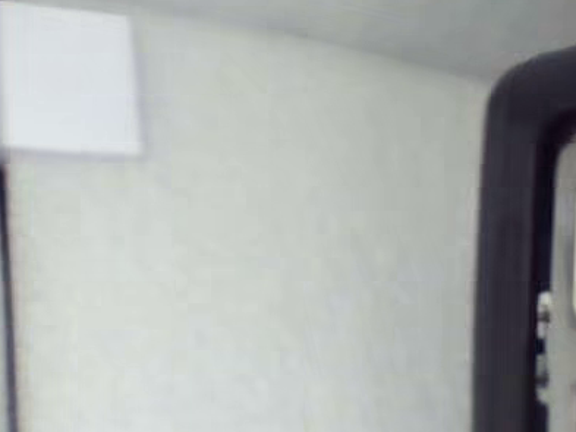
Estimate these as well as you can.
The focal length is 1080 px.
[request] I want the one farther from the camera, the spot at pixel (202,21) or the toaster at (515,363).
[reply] The spot at pixel (202,21).
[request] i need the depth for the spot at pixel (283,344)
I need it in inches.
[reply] 18.9 inches.
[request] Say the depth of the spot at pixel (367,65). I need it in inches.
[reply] 22.2 inches.
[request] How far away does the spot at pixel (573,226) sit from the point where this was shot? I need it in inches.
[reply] 14.8 inches.
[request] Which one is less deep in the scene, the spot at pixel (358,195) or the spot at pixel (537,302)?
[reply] The spot at pixel (537,302).
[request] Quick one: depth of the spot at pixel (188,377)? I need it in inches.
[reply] 17.9 inches.
